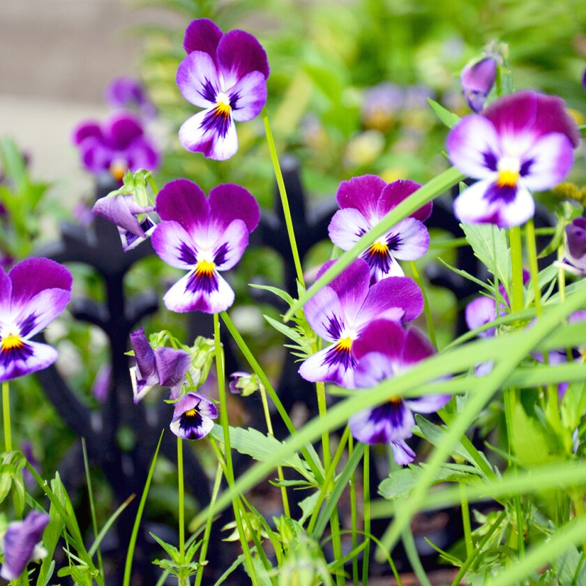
Operator: Would you say the purple flower facing camera at (220,86) is wider than 1 cm? (yes/no)
Robot: yes
Operator: how wide would u say the green leaf at (444,114) is
Tell me briefly.
Robot: 0.3 cm, roughly.
Operator: how big is the purple flower facing camera at (220,86) lengthwise
Tell me briefly.
Robot: I'd put the purple flower facing camera at (220,86) at 3.3 cm.
